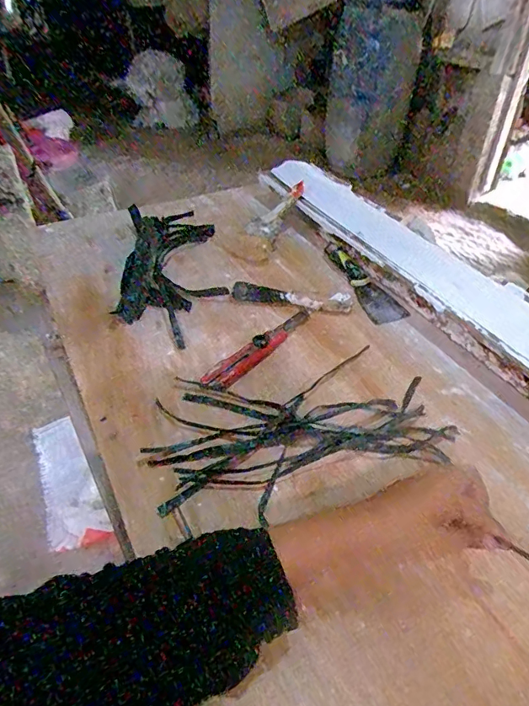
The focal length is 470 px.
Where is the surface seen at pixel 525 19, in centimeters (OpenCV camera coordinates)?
(114.2, -146.0, 206.2)

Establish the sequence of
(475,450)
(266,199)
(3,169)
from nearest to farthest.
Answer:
(475,450) → (266,199) → (3,169)

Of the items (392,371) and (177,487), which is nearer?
(177,487)

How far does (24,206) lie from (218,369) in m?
1.585

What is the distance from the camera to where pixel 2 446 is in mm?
1443

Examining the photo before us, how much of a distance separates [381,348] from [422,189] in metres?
2.372

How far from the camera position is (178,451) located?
484mm

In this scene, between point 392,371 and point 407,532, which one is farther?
point 392,371

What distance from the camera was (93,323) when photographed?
62.5cm

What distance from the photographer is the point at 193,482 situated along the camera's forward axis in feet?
1.495

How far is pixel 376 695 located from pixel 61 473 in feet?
3.889

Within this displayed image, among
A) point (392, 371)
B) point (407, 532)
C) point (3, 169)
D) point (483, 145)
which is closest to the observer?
point (407, 532)

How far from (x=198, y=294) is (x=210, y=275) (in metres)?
0.070

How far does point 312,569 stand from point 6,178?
1748 millimetres

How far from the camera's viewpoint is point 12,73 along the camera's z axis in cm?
126.7

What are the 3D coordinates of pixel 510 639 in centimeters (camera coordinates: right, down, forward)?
(19.2, 22.3, 36.6)

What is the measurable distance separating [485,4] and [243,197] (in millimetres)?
2229

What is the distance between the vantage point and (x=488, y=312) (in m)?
0.629

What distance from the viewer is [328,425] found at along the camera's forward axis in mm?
504

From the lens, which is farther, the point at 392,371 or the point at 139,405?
the point at 392,371

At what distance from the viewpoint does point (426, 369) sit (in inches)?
22.94

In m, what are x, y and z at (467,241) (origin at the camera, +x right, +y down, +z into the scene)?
(1.039, -0.570, 2.404)

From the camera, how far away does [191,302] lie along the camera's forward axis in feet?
2.143
